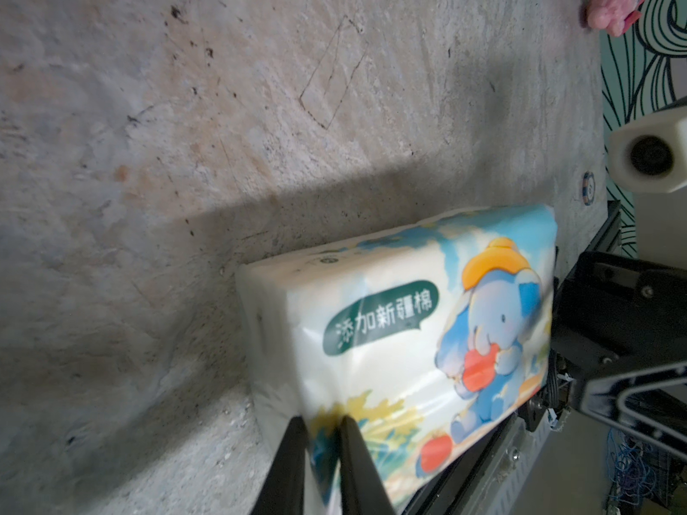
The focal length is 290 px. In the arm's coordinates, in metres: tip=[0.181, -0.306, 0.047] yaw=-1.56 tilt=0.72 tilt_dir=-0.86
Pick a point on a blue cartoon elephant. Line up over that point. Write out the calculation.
Blue cartoon elephant: at (479, 347)
Spot straight below the gripper: (318, 426)
Error right in the picture ≈ 0.066 m
Error up in the picture ≈ 0.017 m
Picture right, in the arm's axes = (cos(yaw), sin(yaw)) = (cos(-1.56), sin(-1.56)) = (0.011, -1.000)
Picture up, in the arm's axes = (-sin(yaw), cos(yaw)) = (1.000, 0.011)
Move = error right × picture right + error up × picture up = 0.066 × (0.011, -1.000) + 0.017 × (1.000, 0.011) = (0.018, -0.066) m
New position = tip + move = (0.181, -0.306) + (0.018, -0.066) = (0.199, -0.372) m
Length of the move = √(0.018² + (-0.066)²) = 0.068 m
Lined up before moving (within 0.02 m)? 0.068 ≥ 0.02, so no
